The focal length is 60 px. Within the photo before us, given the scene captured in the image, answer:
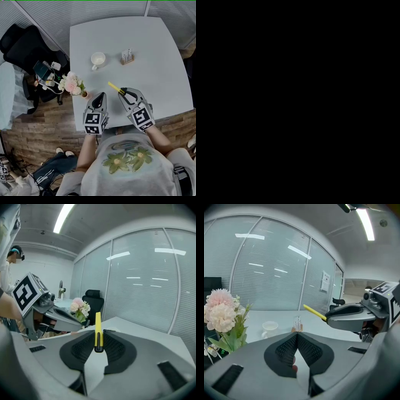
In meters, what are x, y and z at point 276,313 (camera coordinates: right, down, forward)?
(-0.348, 0.159, 0.728)

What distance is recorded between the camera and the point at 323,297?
5.018 ft

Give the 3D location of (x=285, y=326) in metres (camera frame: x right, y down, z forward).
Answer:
(-0.156, 0.227, 0.499)

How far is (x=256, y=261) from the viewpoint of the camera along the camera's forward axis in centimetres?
54.4

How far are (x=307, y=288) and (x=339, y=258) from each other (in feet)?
6.813

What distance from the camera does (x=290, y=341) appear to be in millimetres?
74

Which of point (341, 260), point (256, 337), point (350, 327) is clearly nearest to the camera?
point (350, 327)

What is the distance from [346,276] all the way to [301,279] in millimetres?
2565

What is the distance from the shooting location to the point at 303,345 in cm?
7.4

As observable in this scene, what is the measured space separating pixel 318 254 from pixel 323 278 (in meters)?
0.617

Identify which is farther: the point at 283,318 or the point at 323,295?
the point at 323,295

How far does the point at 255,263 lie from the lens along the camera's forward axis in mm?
548

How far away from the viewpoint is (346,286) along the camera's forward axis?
11.966 ft

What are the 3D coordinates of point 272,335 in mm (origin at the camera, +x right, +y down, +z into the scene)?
(-183, 210, 305)

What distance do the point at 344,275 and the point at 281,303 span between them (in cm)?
296.1

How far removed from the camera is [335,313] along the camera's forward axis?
5.52 inches

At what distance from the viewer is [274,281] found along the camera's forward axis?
0.751 metres

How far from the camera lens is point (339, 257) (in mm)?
1738

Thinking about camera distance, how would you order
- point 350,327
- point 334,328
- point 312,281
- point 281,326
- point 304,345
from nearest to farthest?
point 304,345 → point 350,327 → point 281,326 → point 334,328 → point 312,281

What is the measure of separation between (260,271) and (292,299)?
0.661m

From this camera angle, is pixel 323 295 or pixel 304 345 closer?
pixel 304 345

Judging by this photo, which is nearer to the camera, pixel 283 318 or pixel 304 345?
pixel 304 345

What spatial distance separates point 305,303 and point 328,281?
99.8 cm
